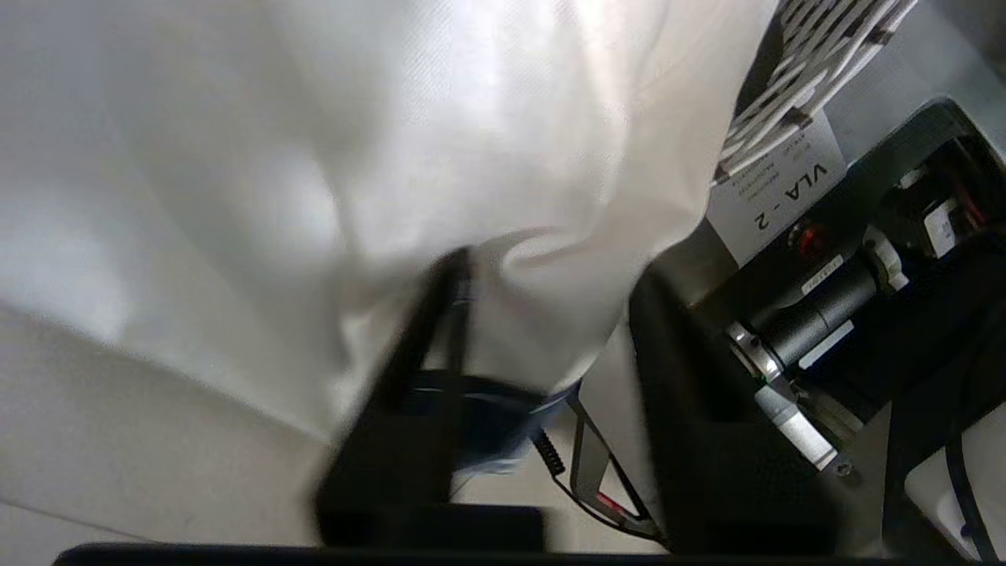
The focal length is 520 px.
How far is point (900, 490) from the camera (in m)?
0.25
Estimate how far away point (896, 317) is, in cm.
34.2
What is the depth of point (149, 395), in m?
0.55
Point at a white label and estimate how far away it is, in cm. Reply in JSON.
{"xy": [779, 196], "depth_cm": 35.6}
